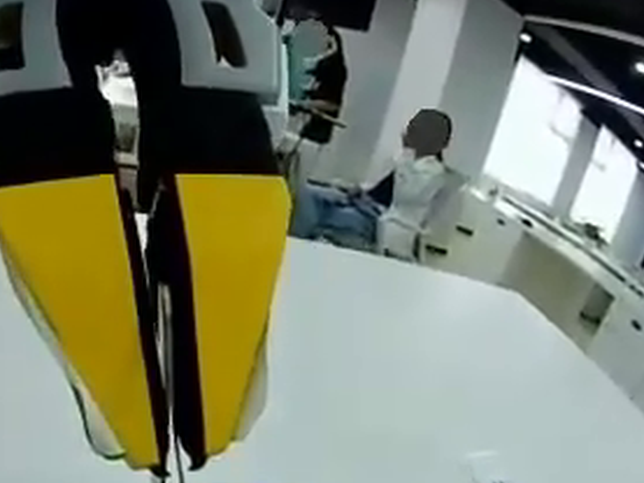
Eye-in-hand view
> Is point (480, 161) in front of point (298, 451), as seen from the camera? Answer yes or no.
no
> Give the range difference of point (533, 177) relative to point (412, 94). Round it.
About 0.8 m further away.
> Distance from camera to point (519, 172): does it exceed 2.5 m? Answer yes or no.
yes
> How far does the camera sit from point (384, 35)? Round it.
Point (384, 35) sits about 4.4 m away.
> How far away does point (15, 370) sit from the point where this was shot? Round it.
Roughly 0.3 m from the viewpoint.
